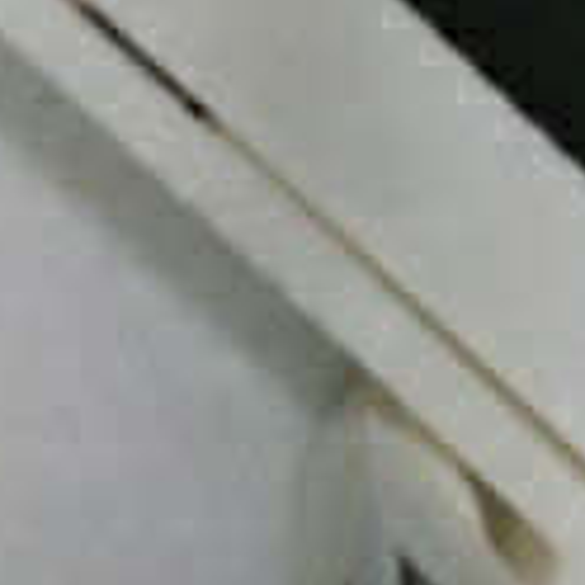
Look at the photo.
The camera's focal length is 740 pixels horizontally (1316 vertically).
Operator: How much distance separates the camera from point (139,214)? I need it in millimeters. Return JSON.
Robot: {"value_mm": 135}
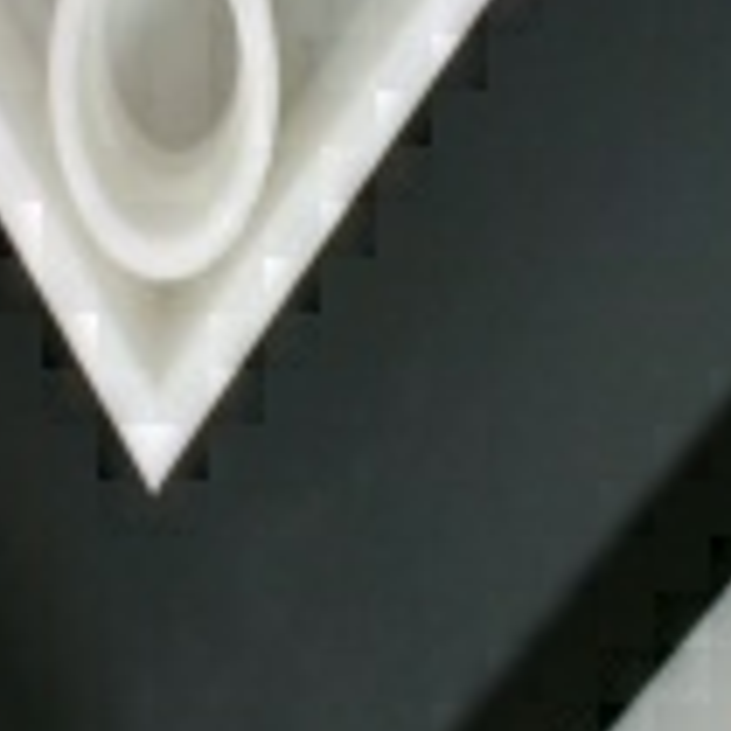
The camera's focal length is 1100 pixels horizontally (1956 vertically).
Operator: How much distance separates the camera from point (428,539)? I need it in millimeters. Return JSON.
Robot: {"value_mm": 200}
